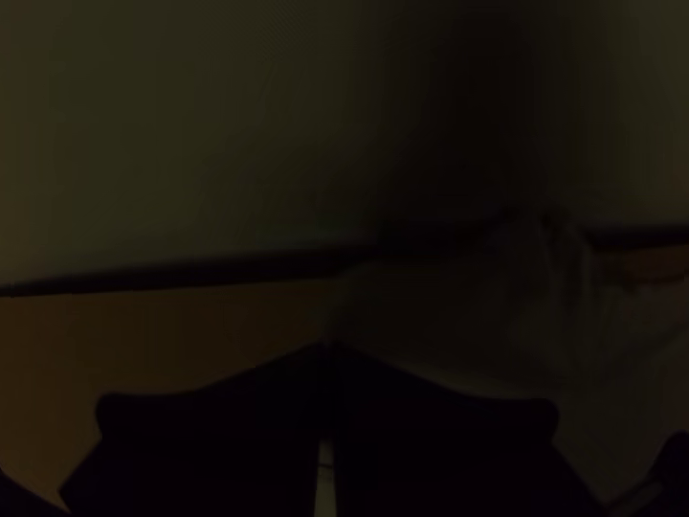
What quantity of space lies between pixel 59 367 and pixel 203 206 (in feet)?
0.495

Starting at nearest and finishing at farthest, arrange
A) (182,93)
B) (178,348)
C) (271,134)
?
(182,93) → (271,134) → (178,348)

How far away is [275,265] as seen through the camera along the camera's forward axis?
19.6cm

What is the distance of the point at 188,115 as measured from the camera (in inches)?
4.78

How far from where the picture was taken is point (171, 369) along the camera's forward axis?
0.519 feet

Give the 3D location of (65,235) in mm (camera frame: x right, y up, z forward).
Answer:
(-175, 16, 153)

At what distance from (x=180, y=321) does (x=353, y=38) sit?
0.169 metres

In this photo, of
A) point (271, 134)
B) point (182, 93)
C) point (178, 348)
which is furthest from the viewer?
point (178, 348)

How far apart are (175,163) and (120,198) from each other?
4.3 centimetres

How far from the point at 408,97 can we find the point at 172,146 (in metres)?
0.108

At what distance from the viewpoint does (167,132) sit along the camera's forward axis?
12.6 centimetres

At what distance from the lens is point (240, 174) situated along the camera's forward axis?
15.1 centimetres

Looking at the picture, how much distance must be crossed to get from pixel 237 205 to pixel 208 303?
6.0 centimetres

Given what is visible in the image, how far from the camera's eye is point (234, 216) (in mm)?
170

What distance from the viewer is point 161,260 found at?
0.609 ft

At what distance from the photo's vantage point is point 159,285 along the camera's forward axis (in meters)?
0.185

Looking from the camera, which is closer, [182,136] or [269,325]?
[182,136]

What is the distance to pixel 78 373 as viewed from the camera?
0.148 metres

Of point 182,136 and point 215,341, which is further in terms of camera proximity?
point 215,341

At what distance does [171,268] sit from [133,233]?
0.117 ft

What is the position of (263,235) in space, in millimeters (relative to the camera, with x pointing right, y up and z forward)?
(-46, 13, 184)

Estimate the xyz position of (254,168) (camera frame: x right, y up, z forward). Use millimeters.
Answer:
(-43, 43, 149)

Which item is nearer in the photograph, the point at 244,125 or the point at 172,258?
the point at 244,125
